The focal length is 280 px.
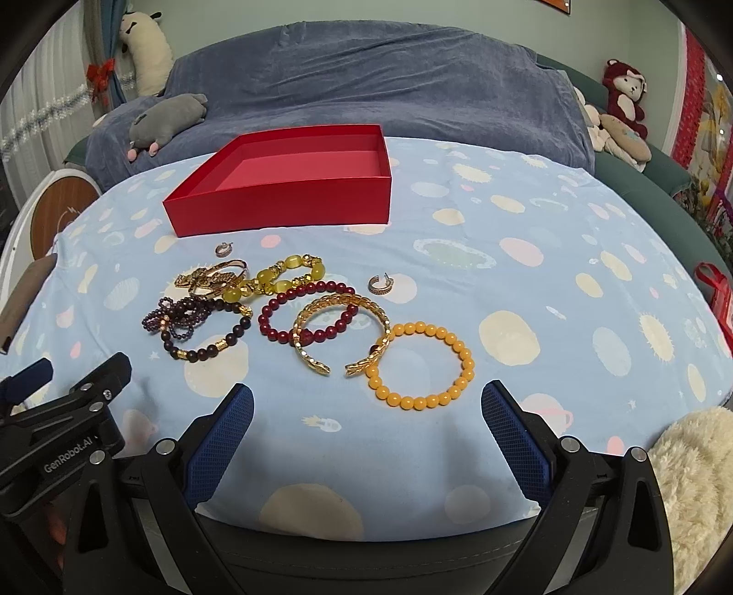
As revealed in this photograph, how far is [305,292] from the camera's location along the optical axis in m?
0.206

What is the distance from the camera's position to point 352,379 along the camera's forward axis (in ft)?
0.535

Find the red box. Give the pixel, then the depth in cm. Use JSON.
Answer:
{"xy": [284, 202], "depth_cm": 24.6}

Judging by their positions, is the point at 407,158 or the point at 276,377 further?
the point at 407,158

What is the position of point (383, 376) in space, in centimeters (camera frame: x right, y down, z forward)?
(0.9, 4.0, 16.4)

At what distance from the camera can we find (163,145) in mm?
797

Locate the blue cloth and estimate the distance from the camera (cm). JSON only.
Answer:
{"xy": [527, 293], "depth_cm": 21.0}

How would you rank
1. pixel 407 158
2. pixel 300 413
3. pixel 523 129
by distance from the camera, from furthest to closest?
1. pixel 523 129
2. pixel 407 158
3. pixel 300 413

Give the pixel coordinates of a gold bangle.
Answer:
[341, 332]

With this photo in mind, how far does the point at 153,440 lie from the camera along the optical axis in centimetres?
12.5

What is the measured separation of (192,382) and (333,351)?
0.321ft

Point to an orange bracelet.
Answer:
[424,366]

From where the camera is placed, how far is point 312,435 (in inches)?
5.49

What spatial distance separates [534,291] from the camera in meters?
0.212

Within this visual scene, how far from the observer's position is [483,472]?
0.403ft

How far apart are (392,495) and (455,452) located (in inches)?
1.58

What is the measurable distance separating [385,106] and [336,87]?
287 millimetres

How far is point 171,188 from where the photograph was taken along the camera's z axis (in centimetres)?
37.3

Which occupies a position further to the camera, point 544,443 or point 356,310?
point 356,310

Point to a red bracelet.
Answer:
(307, 316)

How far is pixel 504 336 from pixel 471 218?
15.6cm

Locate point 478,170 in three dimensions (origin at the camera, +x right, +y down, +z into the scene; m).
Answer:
(0.173, -0.217, 0.388)
